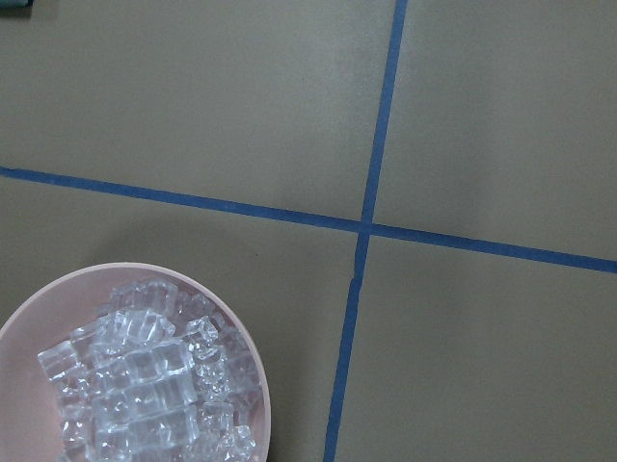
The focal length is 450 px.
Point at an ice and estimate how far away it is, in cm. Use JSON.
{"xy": [59, 358], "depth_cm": 34.3}
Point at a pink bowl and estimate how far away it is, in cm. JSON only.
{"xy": [65, 303], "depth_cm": 32.8}
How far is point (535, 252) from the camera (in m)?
0.375
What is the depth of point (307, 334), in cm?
38.1
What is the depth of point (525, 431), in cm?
36.0
